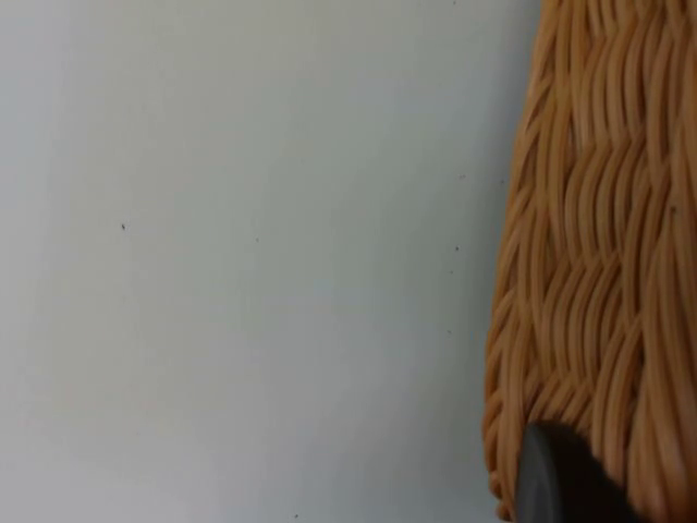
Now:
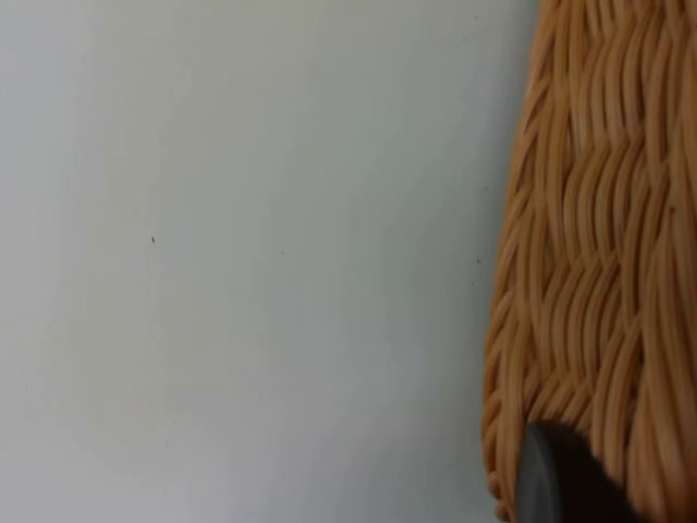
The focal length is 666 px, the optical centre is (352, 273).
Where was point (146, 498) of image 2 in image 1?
[121, 490]
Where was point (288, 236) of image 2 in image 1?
[264, 225]
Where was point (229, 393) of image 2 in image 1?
[205, 384]
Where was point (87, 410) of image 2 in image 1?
[59, 401]
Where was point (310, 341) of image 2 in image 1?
[288, 331]
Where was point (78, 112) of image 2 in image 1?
[47, 97]
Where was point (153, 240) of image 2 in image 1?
[125, 228]
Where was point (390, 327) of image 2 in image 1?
[369, 316]
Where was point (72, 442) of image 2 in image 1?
[44, 435]
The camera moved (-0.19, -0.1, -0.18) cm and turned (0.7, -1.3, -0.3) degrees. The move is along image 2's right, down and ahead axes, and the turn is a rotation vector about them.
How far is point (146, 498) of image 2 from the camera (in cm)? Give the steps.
In image 1: (121, 490)
Lens distortion: small
With the camera's turn undone = (121, 490) rotated by (-0.7, 1.3, 0.3) degrees = (136, 496)
Parallax in x = 136 - 146 = -10 px
Pixels from centre = 136 - 352 = -216 px
Depth = (focal length × move right - pixels from centre × move ahead) / parallax = (666 × (-0.19) - (-216) × (-0.18)) / (-10) = (-126.54 - 38.88) / (-10) = -165.42 / (-10) = 16.5 cm
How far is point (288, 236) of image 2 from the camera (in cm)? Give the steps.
In image 1: (264, 225)
Lens distortion: small
With the camera's turn undone = (264, 225) rotated by (-0.7, 1.3, 0.3) degrees = (280, 233)
Parallax in x = 280 - 288 = -8 px, too small to triangulate
Depth ≈ 19.4 cm
